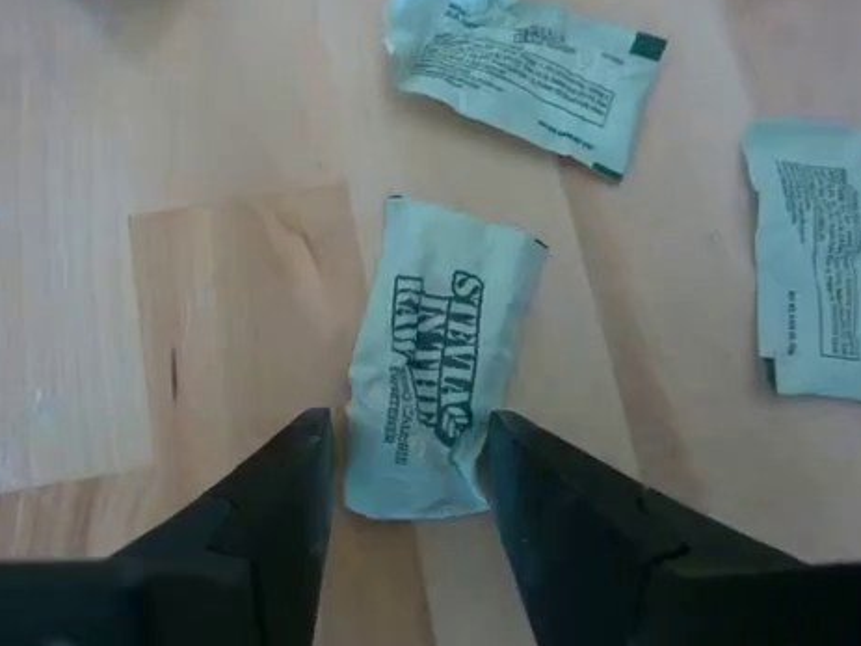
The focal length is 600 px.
0.98 cm forward along the gripper axis — would that still leave it short of the small packet at pixel (841,272)? Return a boolean. -> True
How much should the hand move in the plane normal to the approach direction to point right at the small packet at pixel (841,272)? -> 8.7 cm right and 2.6 cm up.
